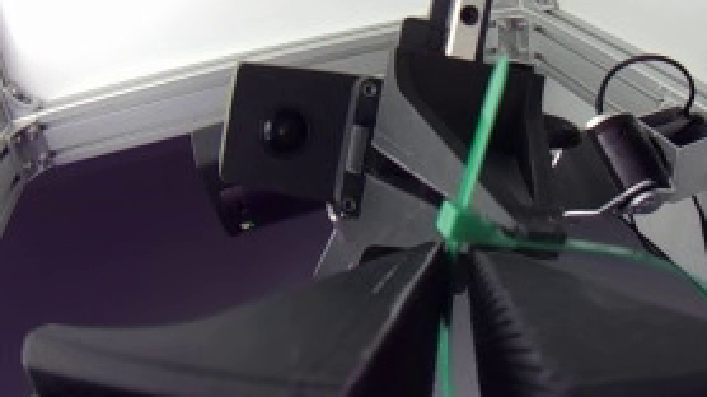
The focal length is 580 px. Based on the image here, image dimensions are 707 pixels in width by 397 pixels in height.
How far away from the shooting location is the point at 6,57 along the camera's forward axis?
661mm

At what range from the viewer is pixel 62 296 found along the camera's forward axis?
6.160ft

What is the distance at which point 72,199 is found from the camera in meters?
2.35

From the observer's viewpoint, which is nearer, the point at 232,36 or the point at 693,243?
the point at 693,243

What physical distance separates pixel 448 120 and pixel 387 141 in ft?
0.06

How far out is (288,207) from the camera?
10.73 inches

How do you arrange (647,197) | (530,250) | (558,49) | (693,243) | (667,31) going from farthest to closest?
(558,49), (693,243), (667,31), (647,197), (530,250)

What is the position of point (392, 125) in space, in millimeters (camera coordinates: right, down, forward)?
(11, -20, 159)

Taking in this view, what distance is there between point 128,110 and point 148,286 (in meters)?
1.33

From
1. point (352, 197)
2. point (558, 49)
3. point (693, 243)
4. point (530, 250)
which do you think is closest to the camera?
point (530, 250)

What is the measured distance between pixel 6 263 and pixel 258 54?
1907 mm

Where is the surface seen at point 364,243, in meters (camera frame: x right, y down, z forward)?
(0.003, 0.013, 0.171)

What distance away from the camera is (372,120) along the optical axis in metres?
0.19

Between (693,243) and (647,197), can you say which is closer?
(647,197)

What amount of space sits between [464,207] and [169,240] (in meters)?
2.12

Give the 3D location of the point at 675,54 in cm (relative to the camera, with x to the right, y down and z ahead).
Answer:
(32.3, -13.9, 50.5)

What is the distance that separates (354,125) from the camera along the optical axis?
0.20m

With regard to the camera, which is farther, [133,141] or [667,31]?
[133,141]

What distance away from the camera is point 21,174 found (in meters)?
0.68

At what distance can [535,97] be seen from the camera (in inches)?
6.46

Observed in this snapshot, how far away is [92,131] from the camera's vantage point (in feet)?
2.32

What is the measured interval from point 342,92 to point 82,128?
61.8 cm

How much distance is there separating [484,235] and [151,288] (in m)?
1.95
